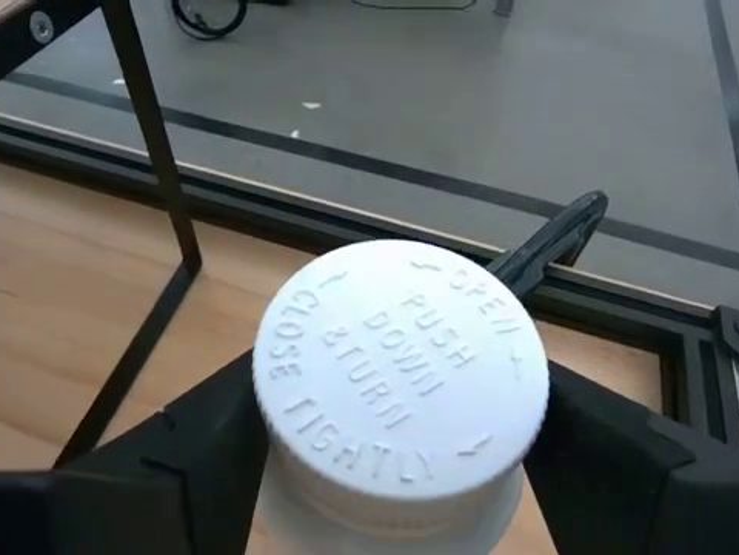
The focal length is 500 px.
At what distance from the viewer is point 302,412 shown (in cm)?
7.9

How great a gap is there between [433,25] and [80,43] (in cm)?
151.5

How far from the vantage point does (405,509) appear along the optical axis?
7.6 centimetres

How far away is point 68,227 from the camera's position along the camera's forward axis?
270mm

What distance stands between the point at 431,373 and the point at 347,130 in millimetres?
1776

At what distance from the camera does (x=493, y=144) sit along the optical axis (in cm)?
179.2

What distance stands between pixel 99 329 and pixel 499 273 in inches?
7.57

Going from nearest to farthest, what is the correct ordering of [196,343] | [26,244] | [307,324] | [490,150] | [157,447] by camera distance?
[157,447] < [307,324] < [196,343] < [26,244] < [490,150]

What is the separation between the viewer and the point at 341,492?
0.075 metres

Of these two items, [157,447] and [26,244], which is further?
[26,244]

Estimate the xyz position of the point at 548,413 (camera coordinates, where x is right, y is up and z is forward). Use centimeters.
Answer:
(3.1, -2.3, 8.7)

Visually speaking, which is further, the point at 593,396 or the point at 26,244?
the point at 26,244

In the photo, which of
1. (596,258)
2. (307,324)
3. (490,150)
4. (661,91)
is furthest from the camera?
(661,91)

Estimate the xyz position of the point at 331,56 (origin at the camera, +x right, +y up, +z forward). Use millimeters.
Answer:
(-157, 912, 2054)

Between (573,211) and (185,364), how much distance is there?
7.96 inches

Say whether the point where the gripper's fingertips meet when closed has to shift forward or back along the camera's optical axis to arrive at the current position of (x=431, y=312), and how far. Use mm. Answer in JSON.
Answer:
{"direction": "back", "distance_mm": 18}

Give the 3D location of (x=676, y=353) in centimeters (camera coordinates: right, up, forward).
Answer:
(14.6, -3.6, 24.2)

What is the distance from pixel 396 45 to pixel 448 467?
2.308 m

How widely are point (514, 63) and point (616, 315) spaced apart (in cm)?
215.0

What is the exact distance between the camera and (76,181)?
29.2 cm

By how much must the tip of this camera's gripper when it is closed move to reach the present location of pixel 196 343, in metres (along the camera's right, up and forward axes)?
(-0.088, -0.012, 0.124)

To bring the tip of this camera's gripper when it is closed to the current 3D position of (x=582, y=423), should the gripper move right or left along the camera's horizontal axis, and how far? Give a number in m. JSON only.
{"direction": "right", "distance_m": 0.027}

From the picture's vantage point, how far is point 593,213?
0.260m

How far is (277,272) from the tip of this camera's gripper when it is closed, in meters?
0.163

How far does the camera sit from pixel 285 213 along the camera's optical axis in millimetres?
272

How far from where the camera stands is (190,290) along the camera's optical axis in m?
0.251
